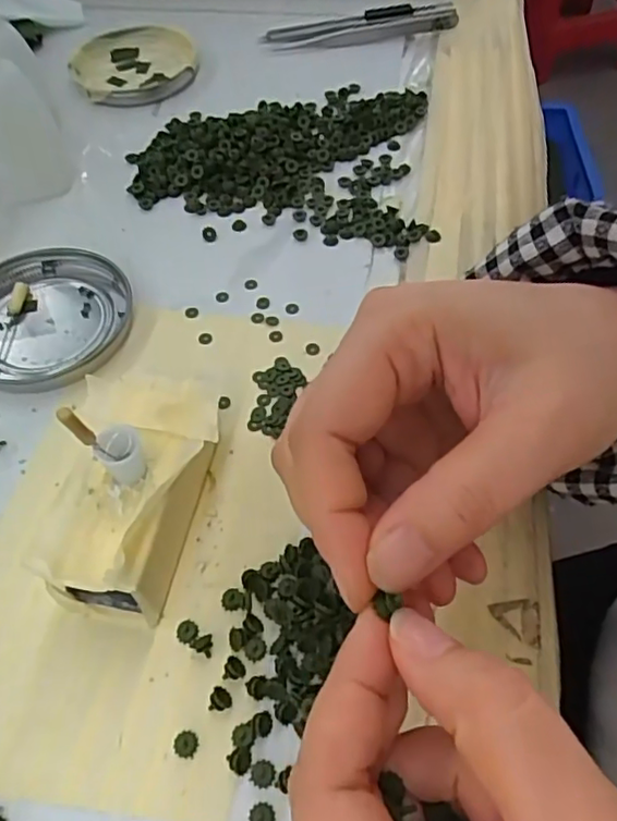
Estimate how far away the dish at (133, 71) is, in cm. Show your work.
Opposite edges: (71, 76), (197, 55)
Physical span ≈ 8.3 cm
Apparent span = √((197 − 71)² + (76 − 55)²) = 128 px
Focal length ≈ 650 px
Depth = focal length × physical span ÷ apparent span = 650 × 8.3 ÷ 128 = 42.1 cm
